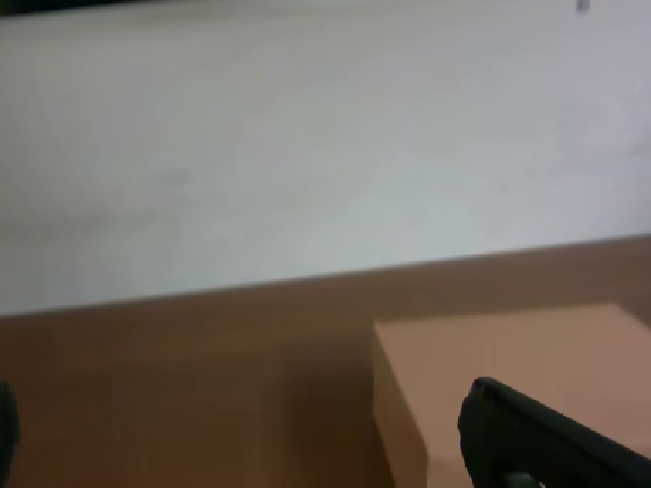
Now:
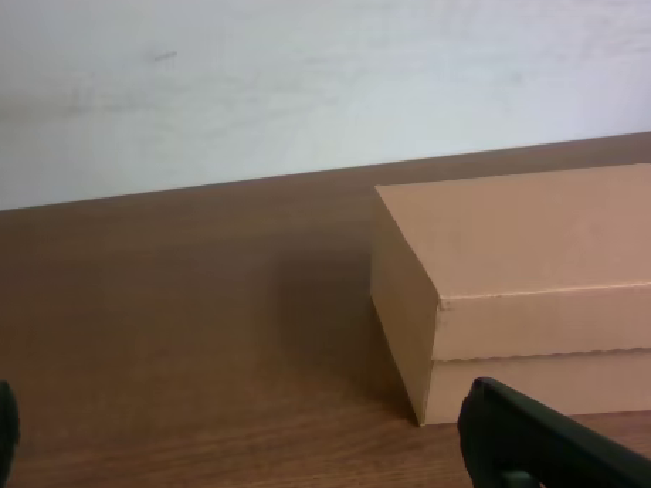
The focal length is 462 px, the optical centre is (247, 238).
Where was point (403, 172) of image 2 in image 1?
[403, 277]
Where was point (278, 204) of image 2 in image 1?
[286, 311]
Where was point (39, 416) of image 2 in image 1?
out of view
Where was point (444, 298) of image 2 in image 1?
[431, 452]
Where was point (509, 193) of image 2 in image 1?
[493, 334]
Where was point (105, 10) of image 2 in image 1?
[131, 140]
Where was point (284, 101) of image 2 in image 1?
[291, 214]
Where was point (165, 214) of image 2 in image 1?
[181, 320]
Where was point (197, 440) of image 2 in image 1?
out of view
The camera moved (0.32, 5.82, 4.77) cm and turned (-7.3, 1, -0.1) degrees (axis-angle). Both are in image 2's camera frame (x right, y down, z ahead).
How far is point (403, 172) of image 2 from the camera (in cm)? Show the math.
Same point in image 1: (403, 277)
Lens distortion: small
Corrected for the turn = (403, 277) rotated by (7.3, -1, 0.1) degrees = (394, 218)
Disparity in y = 218 - 172 = 46 px
Pixels from centre = 218 - 238 = -20 px
Depth = (focal length * move down - pixels from centre * move ahead) / disparity = (462 * 5.82 - (-20) * 4.77) / 46 = (2688.84 - (-95.4)) / 46 = 2784.24 / 46 = 60.5 cm
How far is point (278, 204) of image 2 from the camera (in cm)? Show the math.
Same point in image 1: (286, 311)
Lens distortion: small
Corrected for the turn = (286, 311) rotated by (7.3, -1, 0.1) degrees = (277, 252)
Disparity in y = 252 - 204 = 48 px
Pixels from centre = 252 - 238 = 14 px
Depth = (focal length * move down - pixels from centre * move ahead) / disparity = (462 * 5.82 - 14 * 4.77) / 48 = (2688.84 - 66.78) / 48 = 2622.06 / 48 = 54.6 cm
